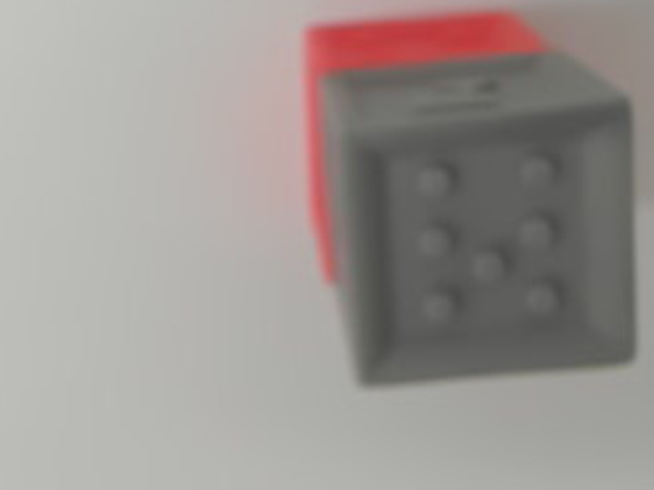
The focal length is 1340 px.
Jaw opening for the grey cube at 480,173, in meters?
0.058 meters.
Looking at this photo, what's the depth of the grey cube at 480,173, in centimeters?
25.7 centimeters.
